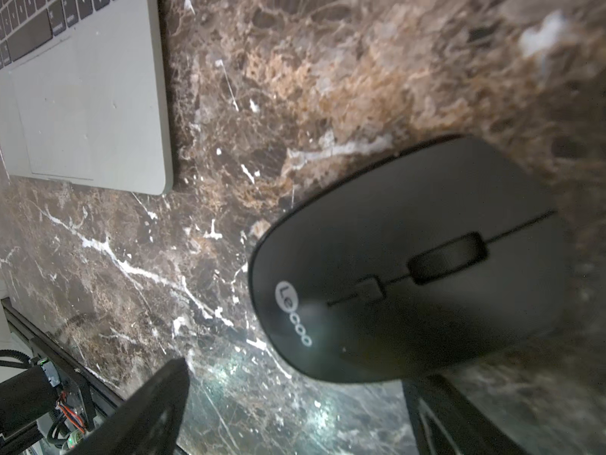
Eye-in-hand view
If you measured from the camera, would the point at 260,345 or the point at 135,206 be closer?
the point at 260,345
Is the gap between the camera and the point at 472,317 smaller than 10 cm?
yes
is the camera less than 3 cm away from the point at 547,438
no
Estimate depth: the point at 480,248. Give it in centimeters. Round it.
about 6 cm
